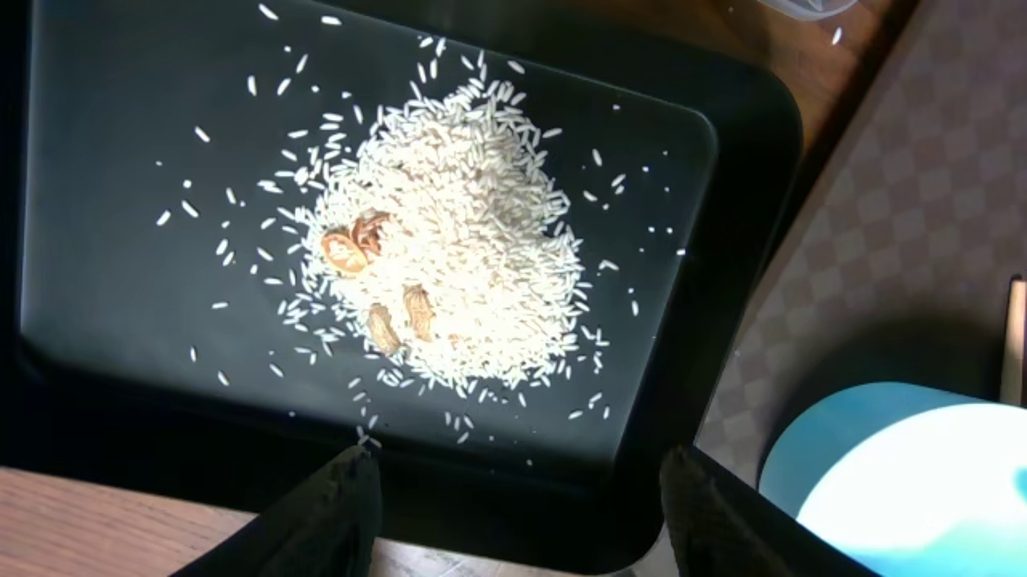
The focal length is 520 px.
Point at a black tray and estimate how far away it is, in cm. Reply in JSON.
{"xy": [122, 417], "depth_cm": 20.4}
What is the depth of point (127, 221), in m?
0.194
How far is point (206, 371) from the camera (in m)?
0.209
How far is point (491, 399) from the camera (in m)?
0.218
